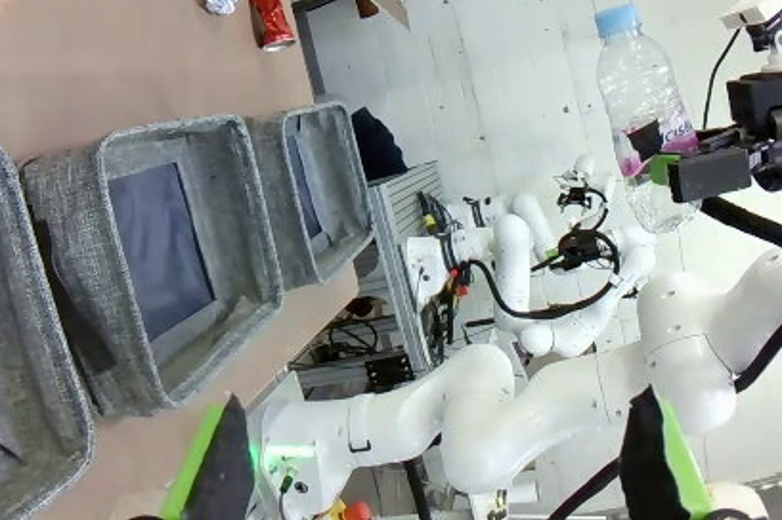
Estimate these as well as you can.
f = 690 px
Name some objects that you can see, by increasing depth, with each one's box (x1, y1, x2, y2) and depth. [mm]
- gray fabric storage bin: [23, 117, 283, 415], 665 mm
- gray fabric storage bin: [249, 103, 373, 289], 1080 mm

